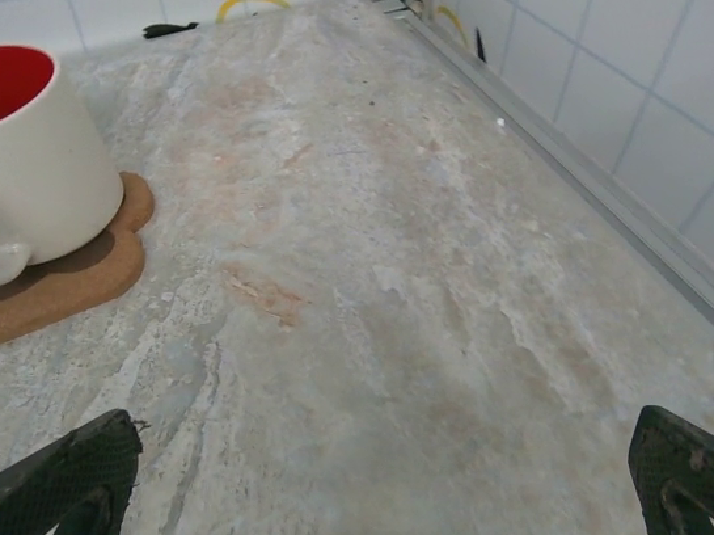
the cup seen at column 34, row 180 forward separation from the fingertips along the gripper's pointing direction (inches): 5.7
required lateral move for the cup seen at column 34, row 180: left
